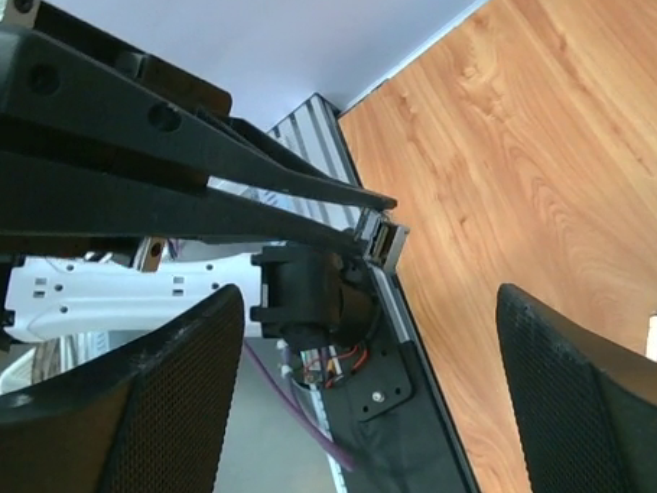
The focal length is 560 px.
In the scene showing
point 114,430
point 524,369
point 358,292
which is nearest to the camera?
point 114,430

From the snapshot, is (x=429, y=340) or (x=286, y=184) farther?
(x=429, y=340)

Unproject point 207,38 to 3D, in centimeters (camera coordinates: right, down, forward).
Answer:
(-13.4, -23.2, 62.5)

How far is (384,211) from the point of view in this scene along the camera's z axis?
0.621 ft

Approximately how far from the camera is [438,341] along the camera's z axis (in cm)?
52.7

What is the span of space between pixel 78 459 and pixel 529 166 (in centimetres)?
50.4

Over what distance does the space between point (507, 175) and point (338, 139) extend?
24.3 cm

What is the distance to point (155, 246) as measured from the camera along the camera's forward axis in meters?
0.227

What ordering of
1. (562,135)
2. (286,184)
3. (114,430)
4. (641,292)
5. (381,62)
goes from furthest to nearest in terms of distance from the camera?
(381,62)
(562,135)
(641,292)
(286,184)
(114,430)

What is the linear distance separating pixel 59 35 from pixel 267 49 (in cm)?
51.5

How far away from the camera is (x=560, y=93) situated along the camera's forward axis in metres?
0.513

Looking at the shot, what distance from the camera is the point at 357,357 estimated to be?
22.41 inches

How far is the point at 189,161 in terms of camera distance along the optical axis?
0.168 m

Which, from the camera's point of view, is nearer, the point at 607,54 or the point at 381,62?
the point at 607,54

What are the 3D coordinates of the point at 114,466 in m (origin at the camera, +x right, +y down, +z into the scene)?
(-0.030, 0.031, 0.082)

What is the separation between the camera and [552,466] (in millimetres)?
106

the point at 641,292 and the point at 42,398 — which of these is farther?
the point at 641,292

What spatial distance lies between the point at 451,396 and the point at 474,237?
15.0 centimetres

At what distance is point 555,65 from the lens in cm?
52.5

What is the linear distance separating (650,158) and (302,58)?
41.3 cm

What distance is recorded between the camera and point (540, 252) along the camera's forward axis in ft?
1.594

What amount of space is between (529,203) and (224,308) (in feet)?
1.399

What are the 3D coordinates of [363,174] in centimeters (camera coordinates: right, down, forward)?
(4.1, -8.4, 64.7)
